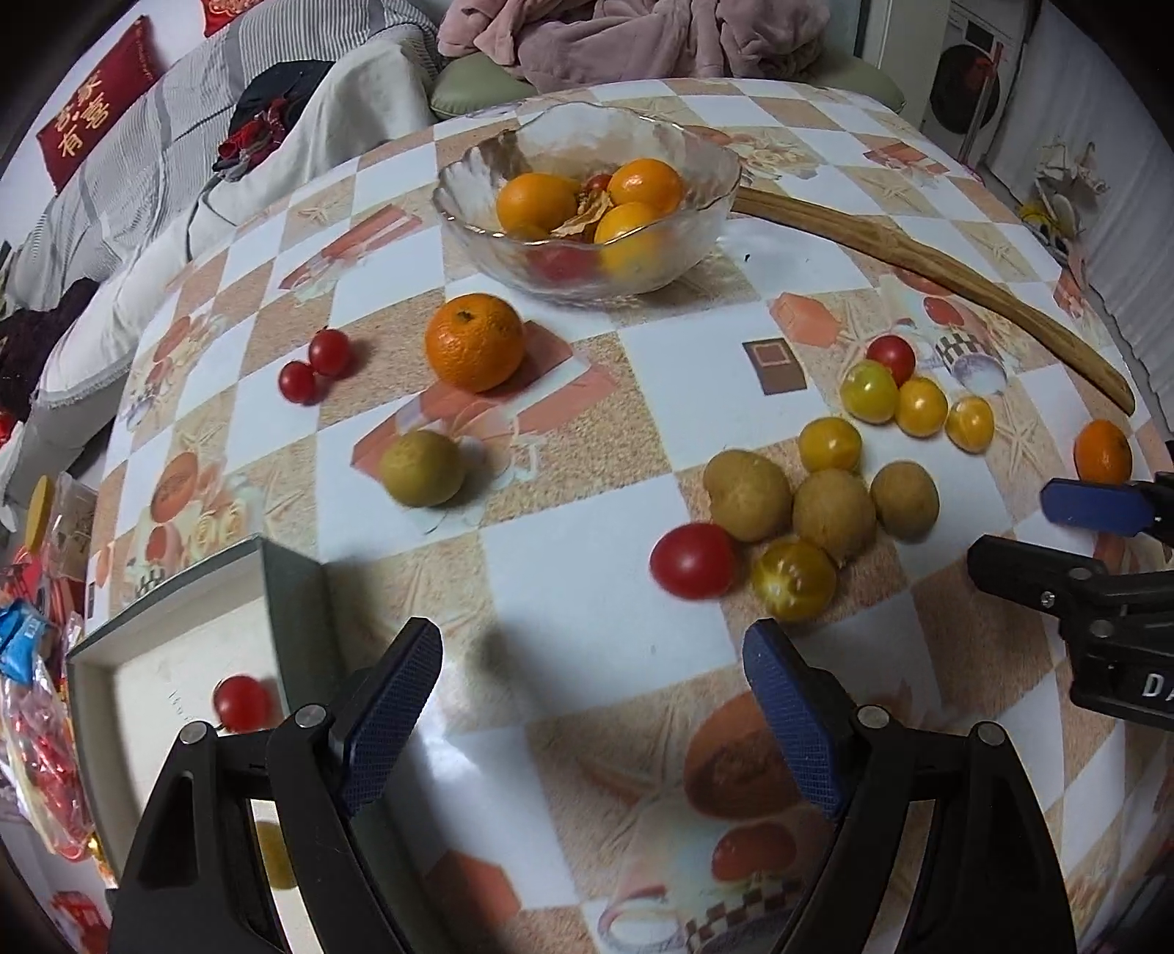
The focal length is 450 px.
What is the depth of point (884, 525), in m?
0.124
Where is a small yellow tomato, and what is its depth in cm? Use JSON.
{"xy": [923, 409], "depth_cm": 12.7}
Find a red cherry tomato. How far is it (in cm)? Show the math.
Location: (690, 561)
Edge pixels: (650, 561), (735, 561)
Apparent size = 735 − 650 = 85 px
Physical size ≈ 2.3 cm
Depth = focal length × physical size ÷ apparent size = 450 × 2.3 ÷ 85 = 12.2 cm
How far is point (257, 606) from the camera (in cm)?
13.9
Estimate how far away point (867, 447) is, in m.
0.140
